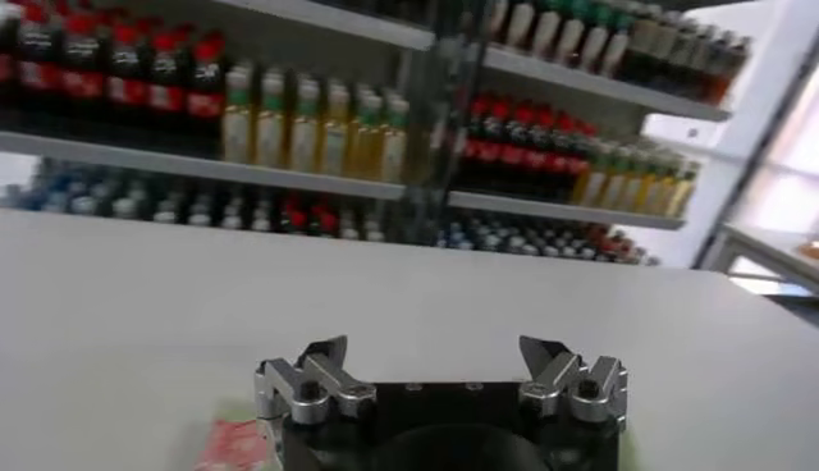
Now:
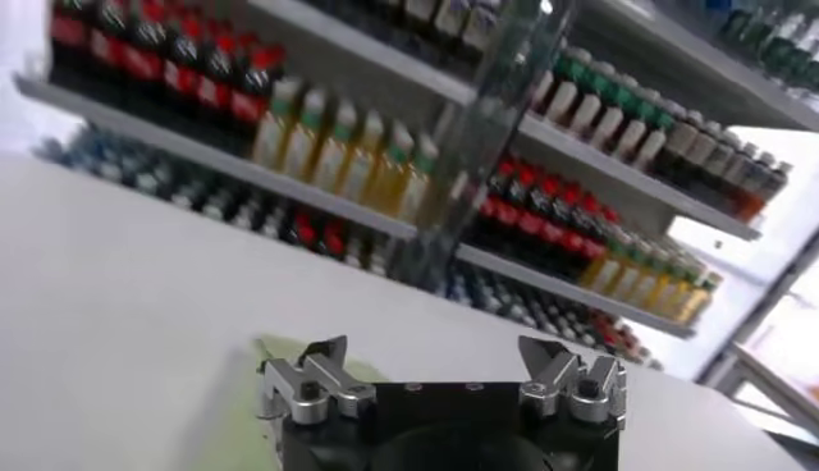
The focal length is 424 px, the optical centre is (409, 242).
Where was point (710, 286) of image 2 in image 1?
[692, 174]
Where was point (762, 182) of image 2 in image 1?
[725, 61]
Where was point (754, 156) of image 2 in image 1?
[715, 37]
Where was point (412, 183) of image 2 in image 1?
[389, 143]
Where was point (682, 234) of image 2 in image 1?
[657, 131]
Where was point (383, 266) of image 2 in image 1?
[379, 231]
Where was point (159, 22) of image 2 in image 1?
[87, 35]
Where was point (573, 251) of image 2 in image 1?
[558, 172]
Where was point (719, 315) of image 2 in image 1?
[705, 200]
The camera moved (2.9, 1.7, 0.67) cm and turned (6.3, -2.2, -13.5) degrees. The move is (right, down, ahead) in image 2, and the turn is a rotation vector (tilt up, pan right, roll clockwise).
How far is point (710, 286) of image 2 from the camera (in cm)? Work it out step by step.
Match in image 1: (692, 174)
Lens distortion: small
With the camera's turn undone = (692, 174) rotated by (-6.3, 2.2, 13.5) degrees = (718, 291)
Parallax in x = 718 - 710 = 8 px, too small to triangulate
Depth ≈ 128.4 cm
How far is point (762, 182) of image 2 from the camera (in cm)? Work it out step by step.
Match in image 1: (725, 61)
Lens distortion: small
With the camera's turn undone = (725, 61) rotated by (-6.3, 2.2, 13.5) degrees = (769, 188)
Parallax in x = 769 - 762 = 7 px, too small to triangulate
Depth ≈ 119.1 cm
